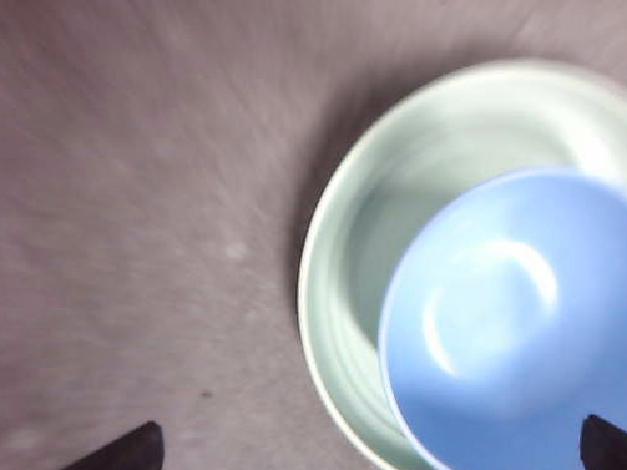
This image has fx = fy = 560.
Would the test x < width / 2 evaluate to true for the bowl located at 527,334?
No.
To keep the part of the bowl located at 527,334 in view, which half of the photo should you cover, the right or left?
Left.
